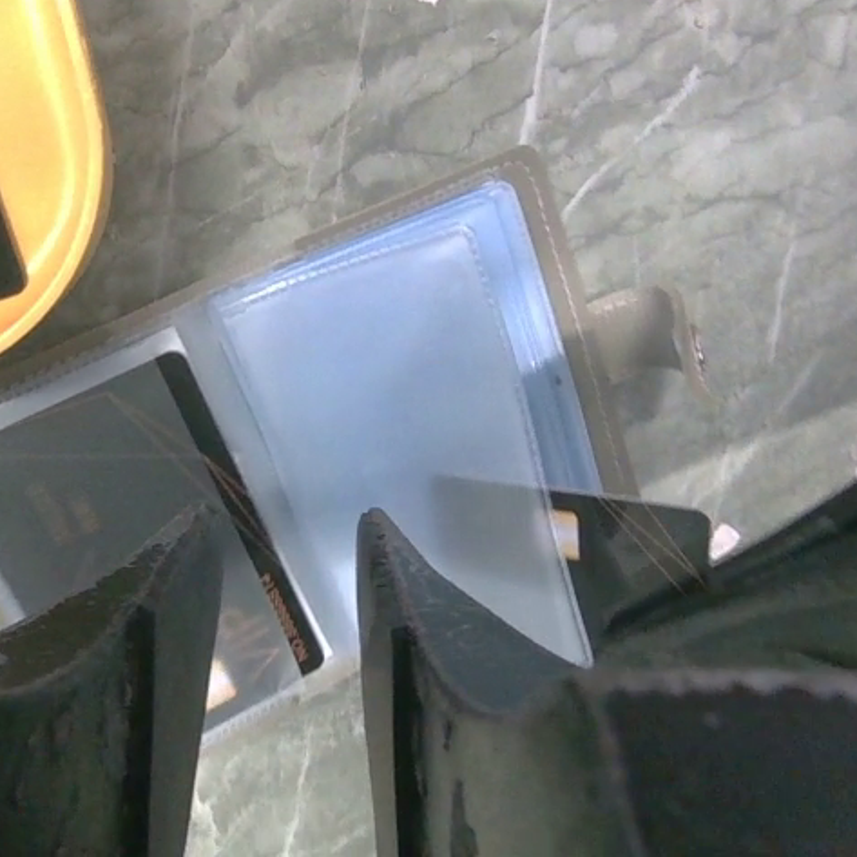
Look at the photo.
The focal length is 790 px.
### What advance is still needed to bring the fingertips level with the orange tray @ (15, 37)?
0.070 meters.

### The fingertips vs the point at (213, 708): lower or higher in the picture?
Higher.

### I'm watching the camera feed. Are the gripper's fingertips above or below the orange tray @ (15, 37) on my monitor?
Below.

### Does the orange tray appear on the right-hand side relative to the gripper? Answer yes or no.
No.

